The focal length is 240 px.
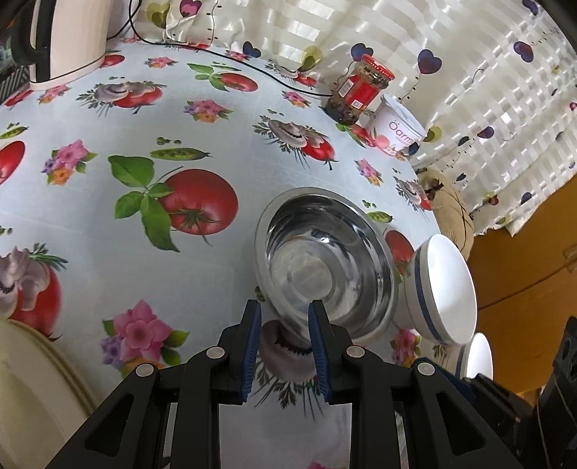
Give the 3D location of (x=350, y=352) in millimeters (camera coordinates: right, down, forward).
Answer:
(22, 42, 74)

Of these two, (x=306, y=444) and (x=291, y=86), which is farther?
(x=291, y=86)

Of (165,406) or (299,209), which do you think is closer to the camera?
(165,406)

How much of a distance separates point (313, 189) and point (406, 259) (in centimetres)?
17.2

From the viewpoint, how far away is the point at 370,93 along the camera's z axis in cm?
32.5

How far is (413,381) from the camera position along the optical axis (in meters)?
0.060

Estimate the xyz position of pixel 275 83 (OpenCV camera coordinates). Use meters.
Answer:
(-0.022, -0.275, 0.364)

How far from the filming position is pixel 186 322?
0.136 metres

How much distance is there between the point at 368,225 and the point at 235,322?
136mm

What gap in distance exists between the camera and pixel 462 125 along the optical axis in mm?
444

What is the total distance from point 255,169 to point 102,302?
7.08 inches

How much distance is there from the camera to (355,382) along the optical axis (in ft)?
0.212

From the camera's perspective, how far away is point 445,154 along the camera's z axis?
541 millimetres

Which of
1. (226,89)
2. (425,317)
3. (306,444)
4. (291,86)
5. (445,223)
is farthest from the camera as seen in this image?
(445,223)

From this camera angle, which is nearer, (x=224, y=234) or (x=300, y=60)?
(x=224, y=234)

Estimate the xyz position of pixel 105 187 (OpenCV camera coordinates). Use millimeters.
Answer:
(-148, -41, 147)

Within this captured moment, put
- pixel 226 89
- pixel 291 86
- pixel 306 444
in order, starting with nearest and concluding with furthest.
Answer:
1. pixel 306 444
2. pixel 226 89
3. pixel 291 86

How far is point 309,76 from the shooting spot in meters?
0.435

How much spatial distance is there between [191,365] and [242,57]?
0.513 metres

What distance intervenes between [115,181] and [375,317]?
0.782 ft

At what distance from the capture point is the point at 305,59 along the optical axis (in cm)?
39.5

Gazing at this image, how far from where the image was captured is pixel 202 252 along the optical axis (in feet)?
0.540

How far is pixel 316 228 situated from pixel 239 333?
0.432ft
